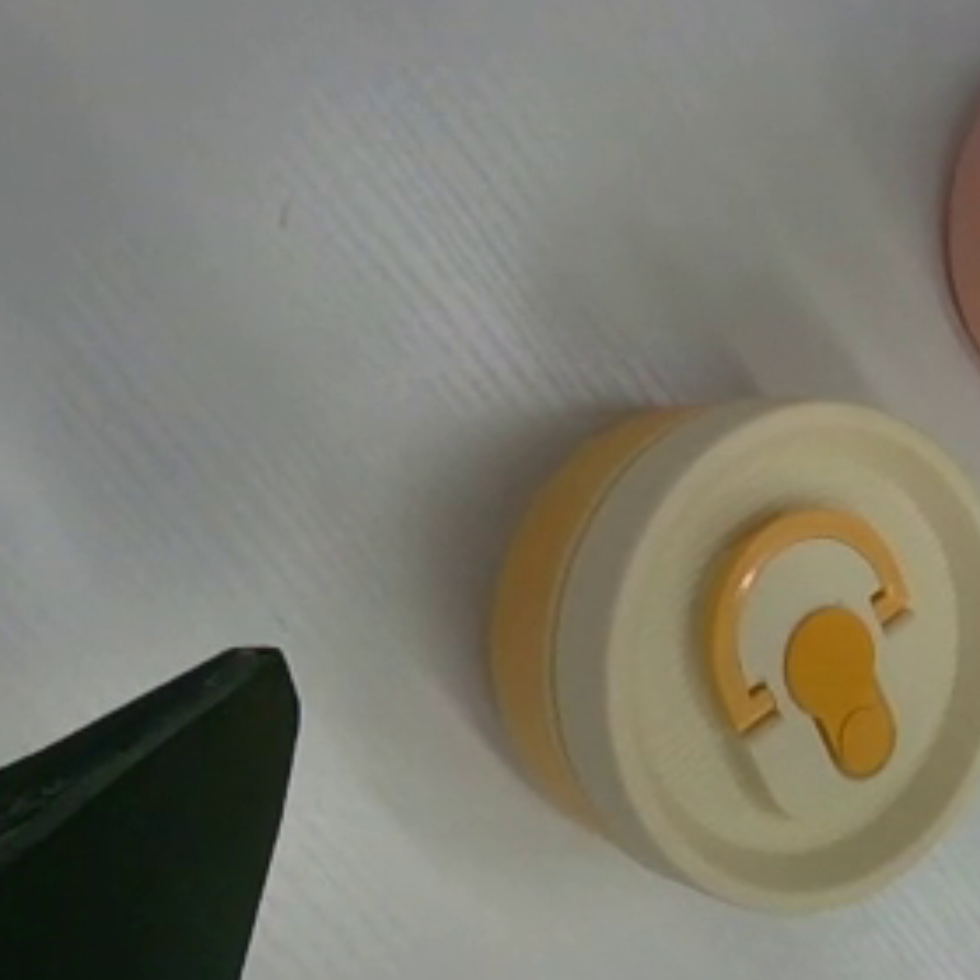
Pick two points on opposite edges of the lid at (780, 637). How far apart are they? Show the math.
Real size: about 11.0 cm
Edge pixels: (780, 407), (780, 908)
Size in pixels = 908 - 407 = 501 px
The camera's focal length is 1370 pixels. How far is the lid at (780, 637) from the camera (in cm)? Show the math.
Depth = focal length * real size / size in pixels = 1370 * 11.0 / 501 = 30.1 cm
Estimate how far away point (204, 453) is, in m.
0.29
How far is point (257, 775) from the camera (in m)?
0.14
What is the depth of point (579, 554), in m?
0.29
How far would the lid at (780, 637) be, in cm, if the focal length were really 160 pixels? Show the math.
Depth = focal length * real size / size in pixels = 160 * 11.0 / 501 = 3.5 cm
